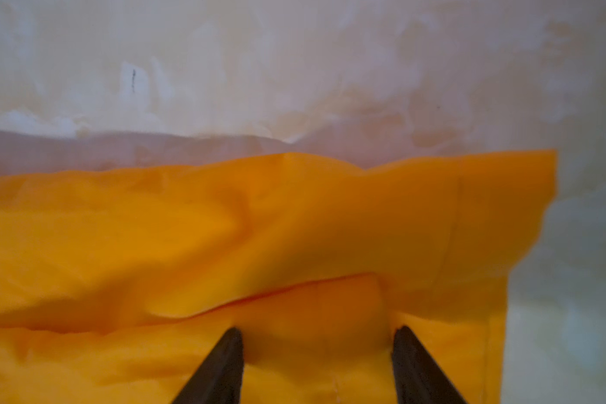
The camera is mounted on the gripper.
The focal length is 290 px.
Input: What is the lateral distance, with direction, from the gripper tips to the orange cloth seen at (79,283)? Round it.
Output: Just about 4 in to the left.
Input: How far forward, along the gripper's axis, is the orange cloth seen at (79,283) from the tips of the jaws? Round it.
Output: 1 in in the pointing direction.
